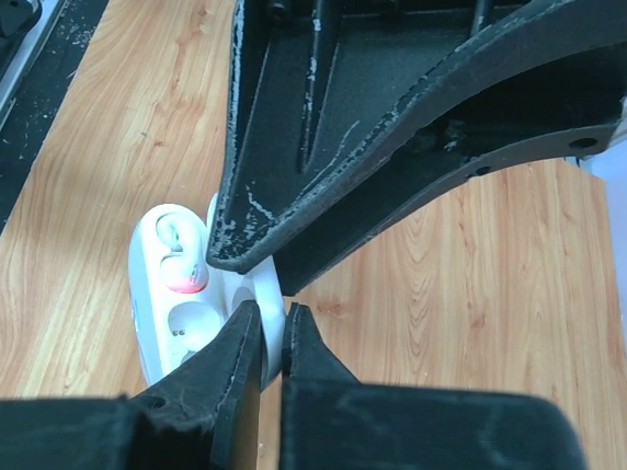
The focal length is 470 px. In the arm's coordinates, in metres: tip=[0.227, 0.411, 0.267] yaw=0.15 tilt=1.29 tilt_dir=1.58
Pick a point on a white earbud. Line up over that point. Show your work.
White earbud: at (183, 267)
Where the gripper would land: (141, 395)
Error right in the image ≈ -0.026 m, after correcting for the viewing angle (in raw pixels, the point is right of the landing spot)
Error up in the image ≈ 0.013 m
Image right, in the arm's axes = (cos(yaw), sin(yaw)) = (cos(0.15), sin(0.15)) = (0.989, 0.149)
Image up, in the arm's axes = (-sin(yaw), cos(yaw)) = (-0.149, 0.989)
Move = error right × image right + error up × image up = -0.026 × (0.989, 0.149) + 0.013 × (-0.149, 0.989) = (-0.028, 0.009) m
Target = tip + move = (0.227, 0.411) + (-0.028, 0.009) = (0.199, 0.420) m
Distance to move = √((-0.028)² + 0.009²) = 0.029 m
Lined up already (within 0.02 m)? 0.029 ≥ 0.02, so no
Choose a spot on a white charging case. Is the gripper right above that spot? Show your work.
White charging case: at (180, 320)
Where the gripper would land: (141, 395)
Error right in the image ≈ -0.026 m, after correcting for the viewing angle (in raw pixels, the point is right of the landing spot)
Error up in the image ≈ -0.002 m
Image right, in the arm's axes = (cos(yaw), sin(yaw)) = (cos(0.15), sin(0.15)) = (0.989, 0.149)
Image up, in the arm's axes = (-sin(yaw), cos(yaw)) = (-0.149, 0.989)
Move = error right × image right + error up × image up = -0.026 × (0.989, 0.149) + (-0.002) × (-0.149, 0.989) = (-0.025, -0.006) m
Target = tip + move = (0.227, 0.411) + (-0.025, -0.006) = (0.202, 0.405) m
Distance to move = √((-0.025)² + (-0.006)²) = 0.026 m
Lined up (within 0.02 m)? 0.026 ≥ 0.02, so no
